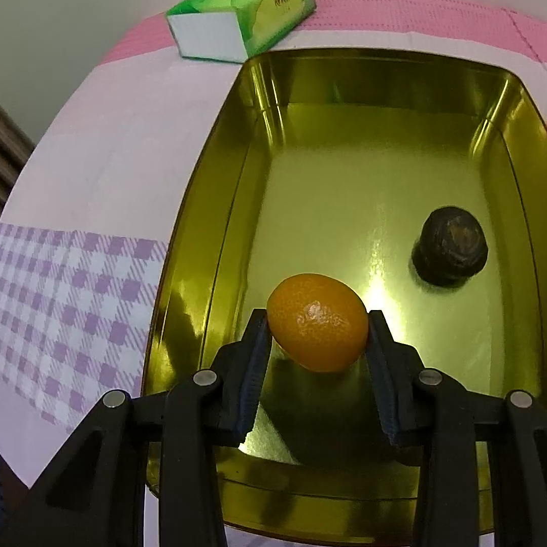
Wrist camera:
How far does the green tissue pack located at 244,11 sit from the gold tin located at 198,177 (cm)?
17.5 centimetres
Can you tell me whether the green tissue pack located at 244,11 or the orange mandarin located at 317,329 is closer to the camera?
the orange mandarin
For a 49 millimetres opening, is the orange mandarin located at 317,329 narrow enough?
yes
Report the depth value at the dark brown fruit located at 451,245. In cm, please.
13.3 centimetres
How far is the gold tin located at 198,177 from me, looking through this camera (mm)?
130 millimetres
